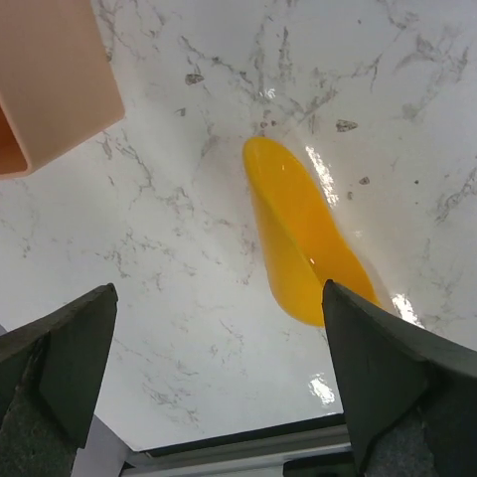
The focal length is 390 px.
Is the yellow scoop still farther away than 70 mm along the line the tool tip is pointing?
no

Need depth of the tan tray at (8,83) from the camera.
Somewhere near 146 mm.

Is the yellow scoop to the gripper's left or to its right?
right

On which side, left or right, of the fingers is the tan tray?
Pretty sure it's left.

